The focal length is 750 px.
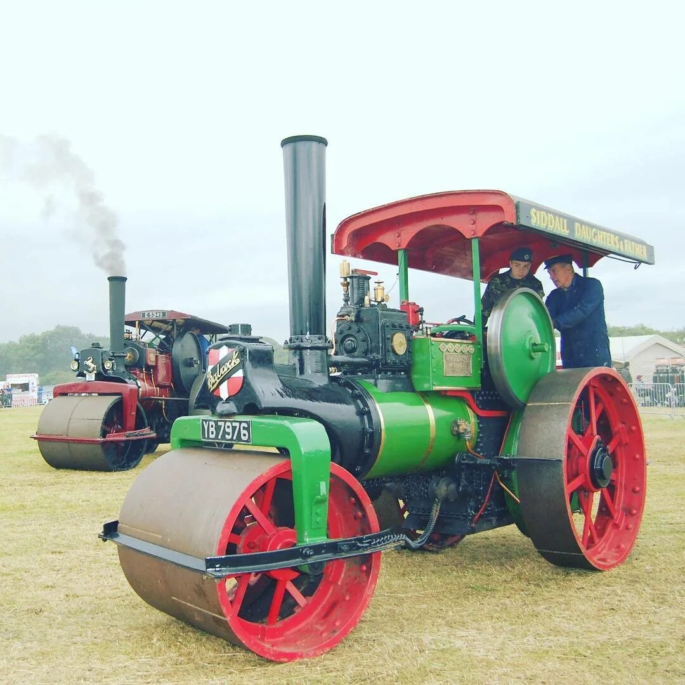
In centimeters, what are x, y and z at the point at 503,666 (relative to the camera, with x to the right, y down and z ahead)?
(52, 106, 245)

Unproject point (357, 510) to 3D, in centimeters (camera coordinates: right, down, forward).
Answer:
(6, 63, 283)

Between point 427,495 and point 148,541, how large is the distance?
1.54m

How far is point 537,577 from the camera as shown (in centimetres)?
360

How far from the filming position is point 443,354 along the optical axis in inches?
137

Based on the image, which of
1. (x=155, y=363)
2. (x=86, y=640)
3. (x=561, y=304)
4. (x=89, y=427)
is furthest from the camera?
(x=155, y=363)

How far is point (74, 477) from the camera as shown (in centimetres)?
787

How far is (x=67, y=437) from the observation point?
834 centimetres

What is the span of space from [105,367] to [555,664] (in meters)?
7.58

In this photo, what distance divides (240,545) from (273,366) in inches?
27.4

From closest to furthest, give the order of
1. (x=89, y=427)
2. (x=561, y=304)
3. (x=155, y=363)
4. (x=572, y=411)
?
(x=572, y=411) → (x=561, y=304) → (x=89, y=427) → (x=155, y=363)

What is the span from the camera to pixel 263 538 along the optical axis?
2609 millimetres

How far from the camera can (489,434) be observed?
3768 mm

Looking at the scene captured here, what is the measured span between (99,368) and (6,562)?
17.3 feet

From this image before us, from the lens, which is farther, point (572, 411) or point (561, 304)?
point (561, 304)

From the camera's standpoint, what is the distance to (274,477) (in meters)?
2.56

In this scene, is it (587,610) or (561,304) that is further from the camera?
(561,304)

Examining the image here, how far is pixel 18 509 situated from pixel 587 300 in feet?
14.5

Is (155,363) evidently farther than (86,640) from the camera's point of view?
Yes

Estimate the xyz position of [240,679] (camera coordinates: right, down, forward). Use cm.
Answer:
(-32, 105, 235)

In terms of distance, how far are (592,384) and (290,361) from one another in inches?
64.6

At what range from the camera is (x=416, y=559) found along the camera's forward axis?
3982 mm

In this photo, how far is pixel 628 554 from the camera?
3.94 m
